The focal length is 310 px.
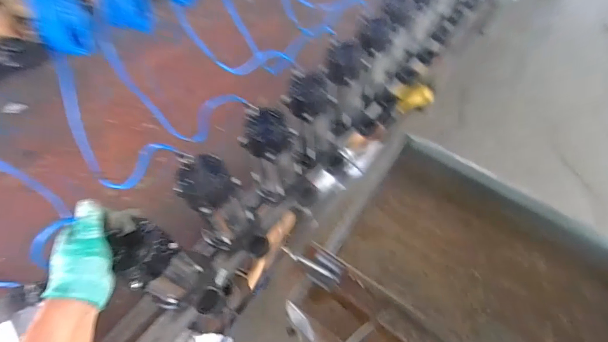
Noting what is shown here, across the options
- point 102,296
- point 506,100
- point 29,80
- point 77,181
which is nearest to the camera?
point 102,296

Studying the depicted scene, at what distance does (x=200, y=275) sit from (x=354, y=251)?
1.357ft

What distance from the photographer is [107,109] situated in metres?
0.971

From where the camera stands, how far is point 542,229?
2.551ft

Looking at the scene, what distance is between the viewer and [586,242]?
729 millimetres

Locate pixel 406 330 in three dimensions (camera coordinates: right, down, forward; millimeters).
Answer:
(199, 310, 594)

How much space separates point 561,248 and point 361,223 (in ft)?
1.595

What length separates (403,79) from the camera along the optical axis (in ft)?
3.026

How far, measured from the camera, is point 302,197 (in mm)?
744

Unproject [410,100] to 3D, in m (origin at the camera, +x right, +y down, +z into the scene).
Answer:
(0.593, -0.394, 1.705)

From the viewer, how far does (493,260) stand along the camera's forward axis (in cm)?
75.0

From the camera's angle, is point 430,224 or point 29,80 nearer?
point 430,224

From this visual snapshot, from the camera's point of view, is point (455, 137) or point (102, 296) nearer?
point (102, 296)

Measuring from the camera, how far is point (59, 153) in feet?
2.727

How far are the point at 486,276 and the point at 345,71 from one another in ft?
1.969

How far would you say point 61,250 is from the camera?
0.396 m

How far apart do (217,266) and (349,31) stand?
0.649 m

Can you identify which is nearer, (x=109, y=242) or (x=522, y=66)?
(x=109, y=242)

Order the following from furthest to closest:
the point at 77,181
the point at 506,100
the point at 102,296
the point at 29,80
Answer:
the point at 506,100, the point at 29,80, the point at 77,181, the point at 102,296

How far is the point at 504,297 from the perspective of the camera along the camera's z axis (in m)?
0.723

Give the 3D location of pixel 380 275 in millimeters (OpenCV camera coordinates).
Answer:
(196, 268, 782)

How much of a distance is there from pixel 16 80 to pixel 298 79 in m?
1.049

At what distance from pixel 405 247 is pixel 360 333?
27.0 centimetres
